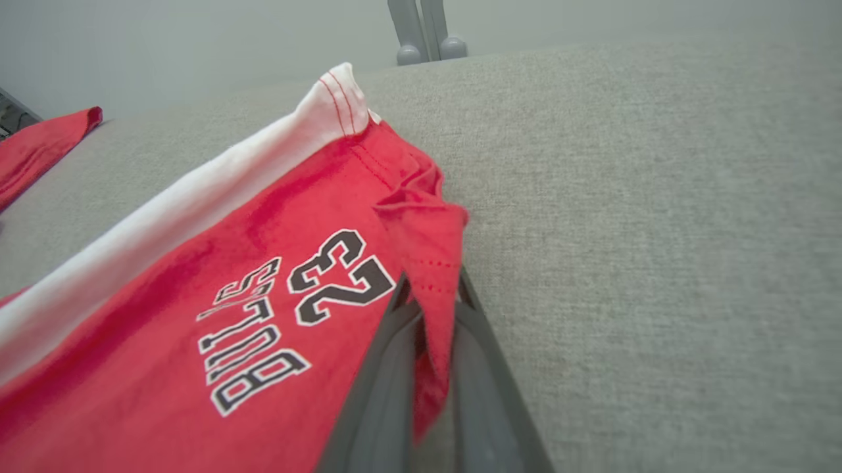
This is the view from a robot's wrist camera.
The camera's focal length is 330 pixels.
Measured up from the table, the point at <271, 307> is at 2 centimetres.
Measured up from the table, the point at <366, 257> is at 2 centimetres.
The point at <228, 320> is 2 centimetres above the table.
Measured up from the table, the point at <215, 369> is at 2 centimetres.
